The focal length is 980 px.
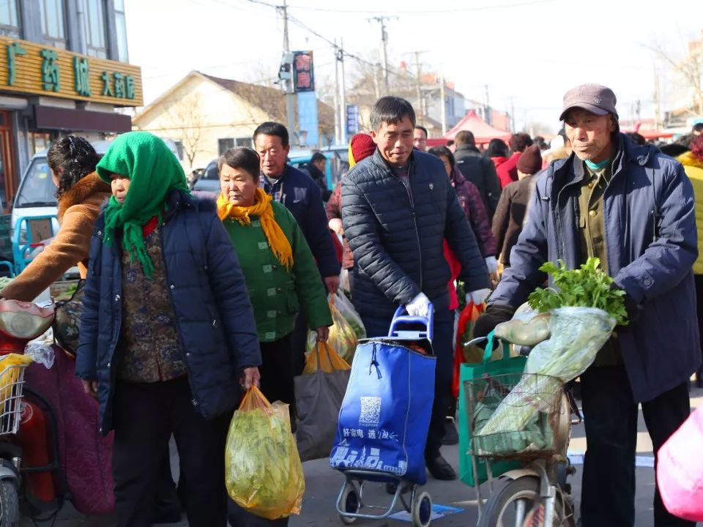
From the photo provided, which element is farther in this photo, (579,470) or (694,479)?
(579,470)

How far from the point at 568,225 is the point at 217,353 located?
1581 mm

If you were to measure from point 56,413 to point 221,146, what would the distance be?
2285 inches

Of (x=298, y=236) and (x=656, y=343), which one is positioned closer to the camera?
(x=656, y=343)

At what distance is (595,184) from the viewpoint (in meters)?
4.11

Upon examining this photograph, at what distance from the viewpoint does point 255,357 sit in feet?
13.8

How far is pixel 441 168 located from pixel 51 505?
2.81 m

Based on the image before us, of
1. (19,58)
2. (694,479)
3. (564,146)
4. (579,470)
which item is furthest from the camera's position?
(19,58)

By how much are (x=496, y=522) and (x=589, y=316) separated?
0.84 metres

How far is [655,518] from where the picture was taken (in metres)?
4.29

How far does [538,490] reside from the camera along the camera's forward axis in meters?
3.78

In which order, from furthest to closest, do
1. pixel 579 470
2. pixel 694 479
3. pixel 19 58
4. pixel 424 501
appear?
1. pixel 19 58
2. pixel 579 470
3. pixel 424 501
4. pixel 694 479

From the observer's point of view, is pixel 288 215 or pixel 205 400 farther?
pixel 288 215

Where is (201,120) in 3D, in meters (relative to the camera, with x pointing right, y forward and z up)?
(-9.58, 62.59, 9.11)

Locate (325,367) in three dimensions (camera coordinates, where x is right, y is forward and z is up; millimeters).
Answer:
(-147, 5560, -591)

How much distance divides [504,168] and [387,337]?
7.42 meters

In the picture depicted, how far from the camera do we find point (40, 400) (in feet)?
16.1

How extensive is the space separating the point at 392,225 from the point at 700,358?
1.94 meters

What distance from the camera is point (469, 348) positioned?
260 inches

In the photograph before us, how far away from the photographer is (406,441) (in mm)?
4842

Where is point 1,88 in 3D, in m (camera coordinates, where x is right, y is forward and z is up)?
(-8.47, 23.86, 4.25)

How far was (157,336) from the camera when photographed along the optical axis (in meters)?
4.14

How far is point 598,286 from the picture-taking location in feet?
12.4
